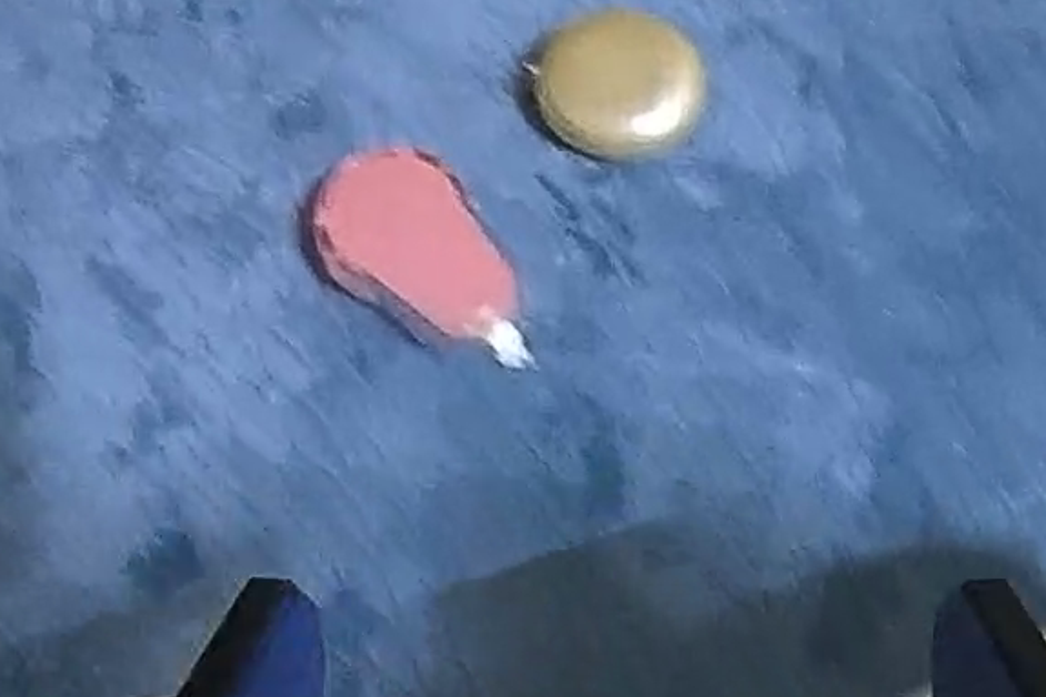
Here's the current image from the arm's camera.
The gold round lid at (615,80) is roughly 6 centimetres across.
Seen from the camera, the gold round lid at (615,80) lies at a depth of 35 centimetres.
